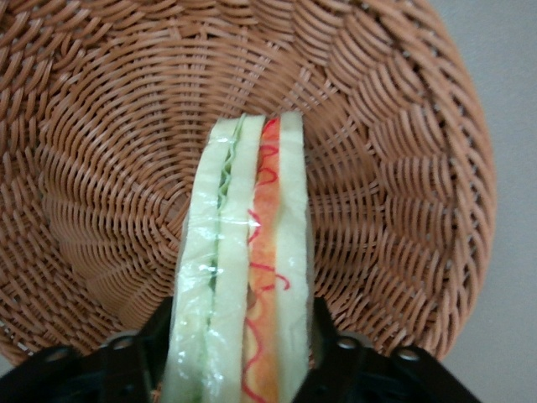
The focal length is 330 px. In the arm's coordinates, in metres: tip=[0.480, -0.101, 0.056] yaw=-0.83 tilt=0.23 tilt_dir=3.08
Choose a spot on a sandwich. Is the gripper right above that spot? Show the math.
Sandwich: at (244, 278)
Spot straight below the gripper: (262, 268)
Offset right in the image ≈ 0.008 m, ignoring height (the point only appears left of the landing spot because of the viewpoint)
Offset up in the image ≈ 0.036 m, ignoring height (the point only appears below the landing spot because of the viewpoint)
Image right, in the arm's axes = (cos(yaw), sin(yaw)) = (cos(-0.83), sin(-0.83)) = (0.675, -0.738)
Image up, in the arm's axes = (-sin(yaw), cos(yaw)) = (0.738, 0.675)
Move = offset right × image right + offset up × image up = 0.008 × (0.675, -0.738) + 0.036 × (0.738, 0.675) = (0.032, 0.018) m
Target = tip + move = (0.480, -0.101) + (0.032, 0.018) = (0.512, -0.083) m
Distance to move = √(0.032² + 0.018²) = 0.037 m
Lined up (within 0.02 m)? 0.037 ≥ 0.02, so no
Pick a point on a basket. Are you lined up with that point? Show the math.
Basket: at (402, 168)
Spot straight below the gripper: (262, 268)
Offset right in the image ≈ 0.074 m
Offset up in the image ≈ 0.068 m
Image right, in the arm's axes = (cos(yaw), sin(yaw)) = (cos(-0.83), sin(-0.83)) = (0.675, -0.738)
Image up, in the arm's axes = (-sin(yaw), cos(yaw)) = (0.738, 0.675)
Move = offset right × image right + offset up × image up = 0.074 × (0.675, -0.738) + 0.068 × (0.738, 0.675) = (0.100, -0.009) m
Target = tip + move = (0.480, -0.101) + (0.100, -0.009) = (0.580, -0.110) m
Distance to move = √(0.100² + (-0.009)²) = 0.100 m
Lined up (within 0.02 m)? 0.100 ≥ 0.02, so no
